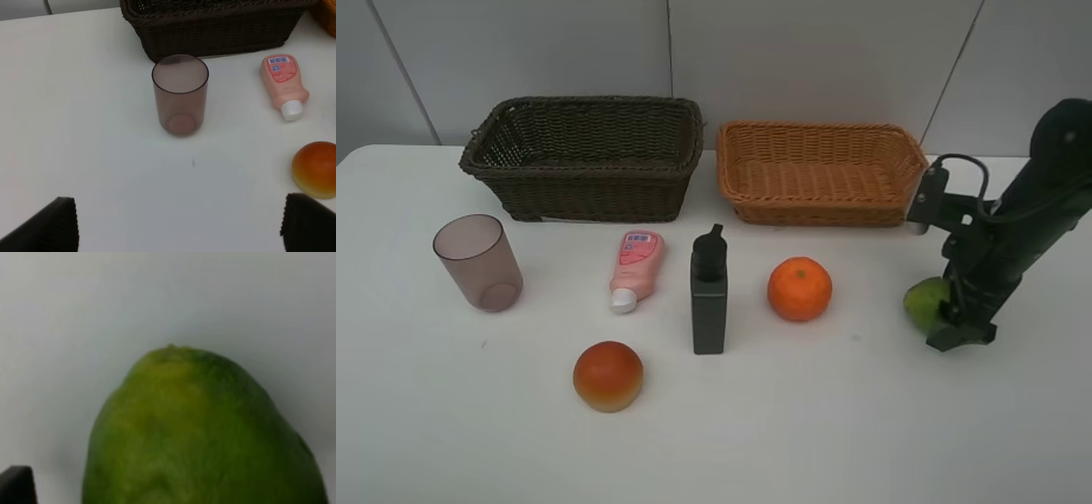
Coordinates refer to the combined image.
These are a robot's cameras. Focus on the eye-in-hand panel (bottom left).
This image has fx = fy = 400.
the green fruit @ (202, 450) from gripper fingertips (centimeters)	4
